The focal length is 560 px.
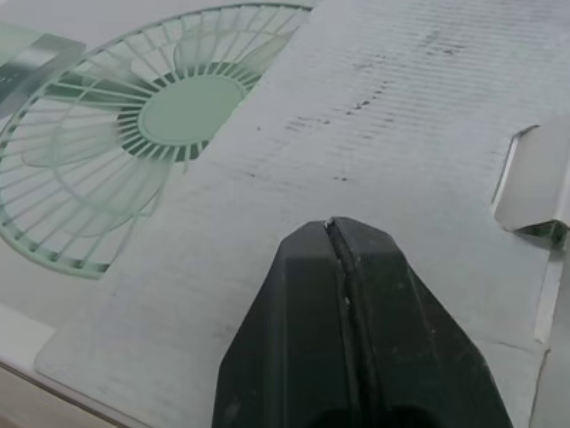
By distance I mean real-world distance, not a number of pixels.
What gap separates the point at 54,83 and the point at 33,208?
0.058m

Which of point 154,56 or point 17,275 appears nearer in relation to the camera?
point 17,275

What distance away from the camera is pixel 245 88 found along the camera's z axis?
15.7 cm

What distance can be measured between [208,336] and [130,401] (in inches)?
0.66

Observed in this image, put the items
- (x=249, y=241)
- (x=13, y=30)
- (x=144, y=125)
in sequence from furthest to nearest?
(x=13, y=30) → (x=144, y=125) → (x=249, y=241)

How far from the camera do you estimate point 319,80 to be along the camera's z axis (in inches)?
6.25

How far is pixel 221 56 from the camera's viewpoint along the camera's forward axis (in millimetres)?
167

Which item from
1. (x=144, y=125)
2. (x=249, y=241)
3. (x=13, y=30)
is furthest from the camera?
(x=13, y=30)

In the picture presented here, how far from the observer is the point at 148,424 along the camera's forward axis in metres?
0.092

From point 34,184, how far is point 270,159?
2.56 inches

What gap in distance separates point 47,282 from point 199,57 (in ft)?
0.271

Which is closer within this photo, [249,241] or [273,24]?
[249,241]

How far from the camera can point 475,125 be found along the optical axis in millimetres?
127

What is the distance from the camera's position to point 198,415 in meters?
0.089

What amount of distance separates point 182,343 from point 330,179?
48 mm

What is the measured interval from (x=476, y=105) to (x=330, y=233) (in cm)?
7.0

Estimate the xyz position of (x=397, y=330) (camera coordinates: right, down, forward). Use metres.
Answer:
(0.013, 0.014, 0.066)

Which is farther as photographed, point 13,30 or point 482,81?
point 13,30

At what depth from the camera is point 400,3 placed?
171 millimetres

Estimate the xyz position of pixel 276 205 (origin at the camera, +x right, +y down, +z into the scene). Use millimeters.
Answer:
(-2, -2, 120)

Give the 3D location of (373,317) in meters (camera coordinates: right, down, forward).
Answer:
(0.011, 0.012, 0.067)

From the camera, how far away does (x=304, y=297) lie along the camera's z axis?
6.9 centimetres

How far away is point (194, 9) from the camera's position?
187 millimetres
